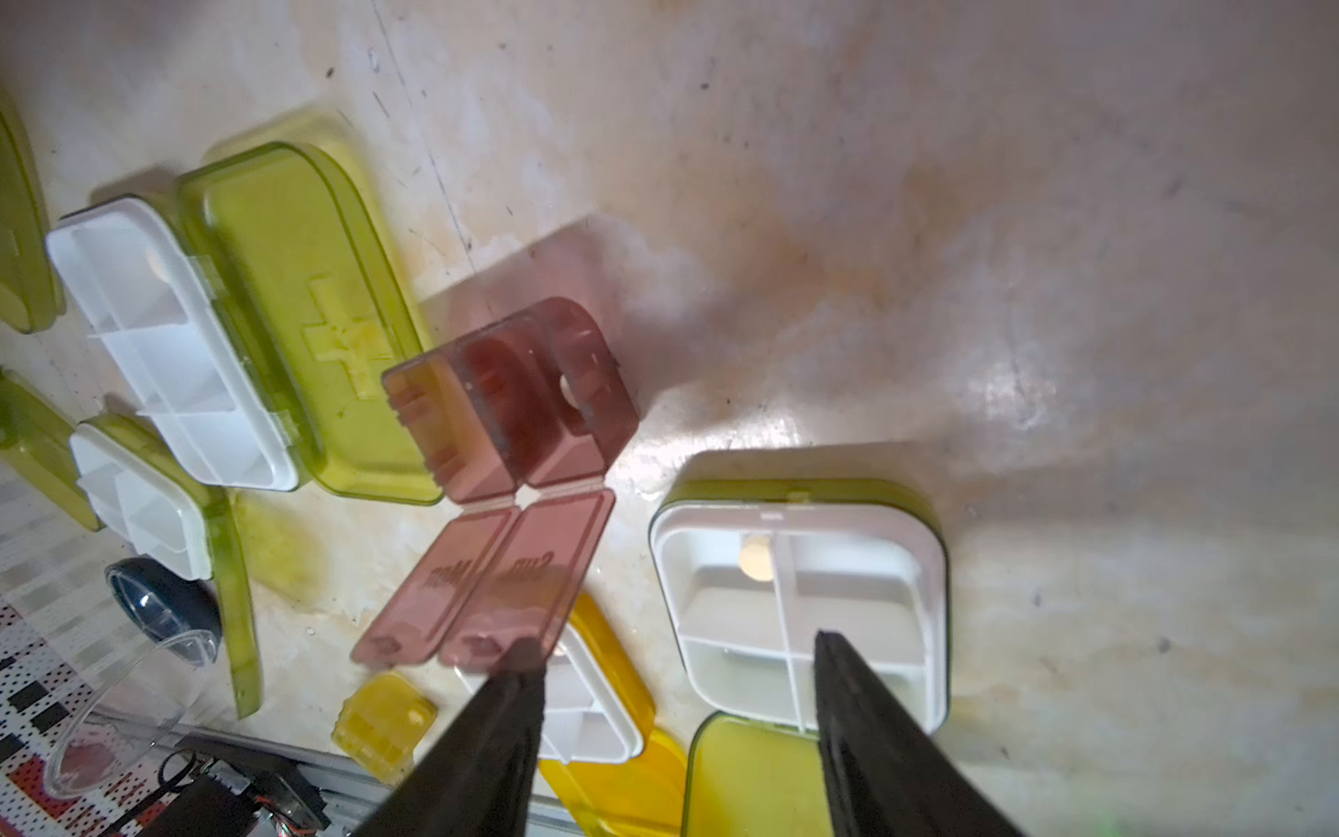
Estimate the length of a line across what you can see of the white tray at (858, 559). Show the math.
True size: about 6.7 cm
Opposite edges: (670, 615), (945, 618)
Size in the image = sqrt((945 - 670)^2 + (618 - 615)^2) = 275 px
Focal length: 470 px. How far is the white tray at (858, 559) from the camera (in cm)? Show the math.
Distance = focal length * true size / size in the image = 470 * 6.7 / 275 = 11.5 cm
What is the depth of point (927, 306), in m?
0.092
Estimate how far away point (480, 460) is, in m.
0.122
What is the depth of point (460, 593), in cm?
10.1
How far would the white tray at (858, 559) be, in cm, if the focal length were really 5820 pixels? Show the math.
Distance = focal length * true size / size in the image = 5820 * 6.7 / 275 = 141.8 cm
